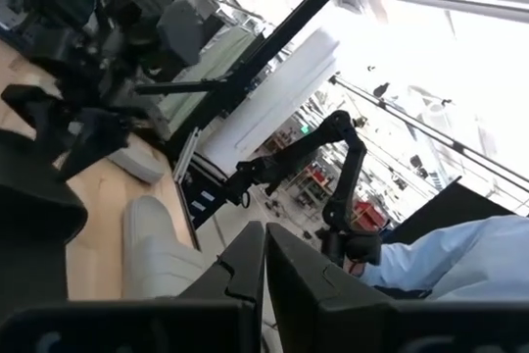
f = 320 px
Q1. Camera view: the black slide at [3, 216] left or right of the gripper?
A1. left

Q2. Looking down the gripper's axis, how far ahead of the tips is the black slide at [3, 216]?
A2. 13.8 cm

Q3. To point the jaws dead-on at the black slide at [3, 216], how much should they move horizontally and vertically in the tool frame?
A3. 20.4 cm left; 6.2 cm down

